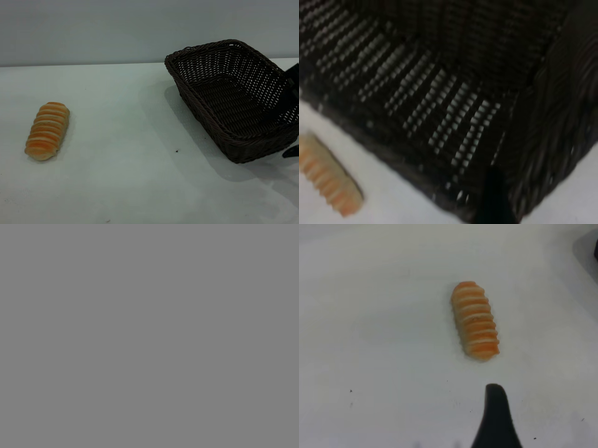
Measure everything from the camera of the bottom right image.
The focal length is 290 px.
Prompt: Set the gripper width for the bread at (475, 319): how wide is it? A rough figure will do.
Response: 7cm

